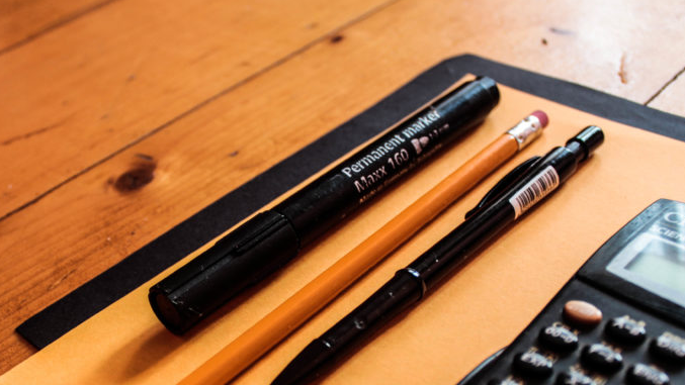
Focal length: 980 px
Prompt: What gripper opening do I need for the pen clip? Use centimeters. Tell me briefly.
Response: The pen clip is roughly 0.5 centimeters across.

